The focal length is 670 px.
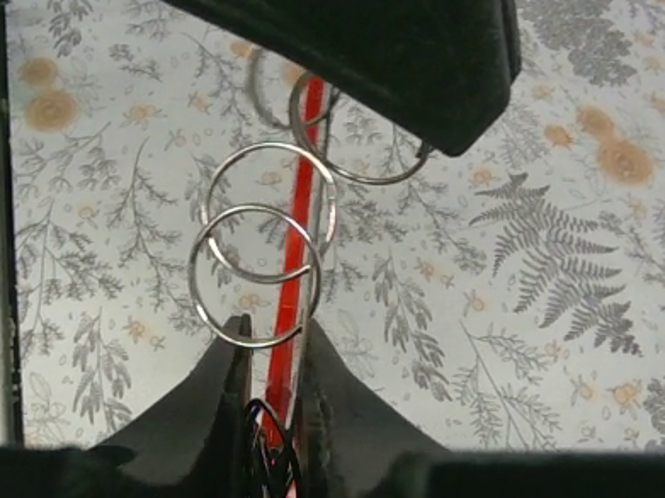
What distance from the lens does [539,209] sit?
0.512m

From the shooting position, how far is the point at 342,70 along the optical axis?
0.090 metres

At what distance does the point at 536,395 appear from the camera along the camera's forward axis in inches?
17.46

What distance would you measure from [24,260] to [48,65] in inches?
6.79

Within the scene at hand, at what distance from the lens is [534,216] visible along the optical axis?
50.9 cm

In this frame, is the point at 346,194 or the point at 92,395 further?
the point at 346,194

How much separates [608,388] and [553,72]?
0.902 ft

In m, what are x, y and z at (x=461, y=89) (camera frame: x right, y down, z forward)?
(0.017, -0.021, 0.090)

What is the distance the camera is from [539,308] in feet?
1.555

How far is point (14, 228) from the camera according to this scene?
0.449 meters

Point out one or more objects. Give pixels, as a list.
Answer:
- keyring (259, 257)

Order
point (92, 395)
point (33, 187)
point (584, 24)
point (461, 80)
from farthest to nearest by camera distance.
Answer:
1. point (584, 24)
2. point (33, 187)
3. point (92, 395)
4. point (461, 80)

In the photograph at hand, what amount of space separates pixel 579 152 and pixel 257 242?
0.271m

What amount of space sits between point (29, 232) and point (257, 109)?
0.189m

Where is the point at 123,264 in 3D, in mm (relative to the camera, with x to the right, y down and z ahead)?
(-142, 10, 441)

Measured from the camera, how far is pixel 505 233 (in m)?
0.498

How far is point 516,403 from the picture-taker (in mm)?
438
